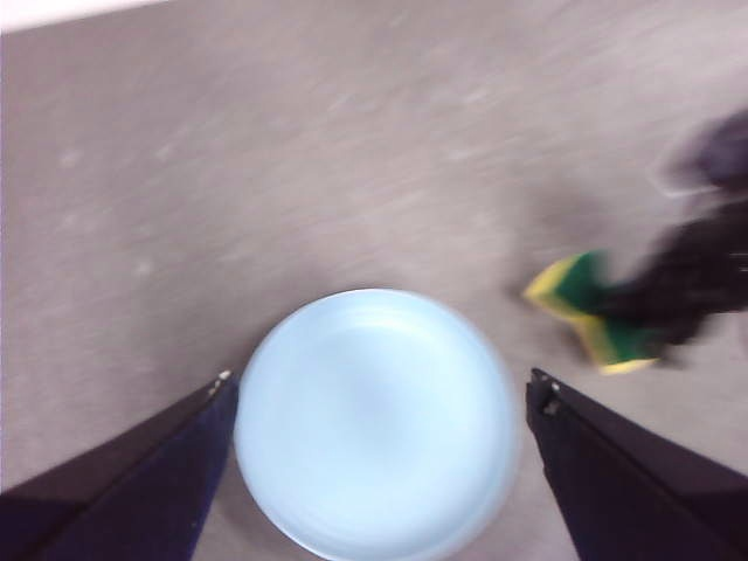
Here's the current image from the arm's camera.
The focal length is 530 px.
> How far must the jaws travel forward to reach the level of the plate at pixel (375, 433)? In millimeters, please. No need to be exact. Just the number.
226
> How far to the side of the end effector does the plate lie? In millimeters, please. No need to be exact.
7 to the left
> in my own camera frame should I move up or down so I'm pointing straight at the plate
down
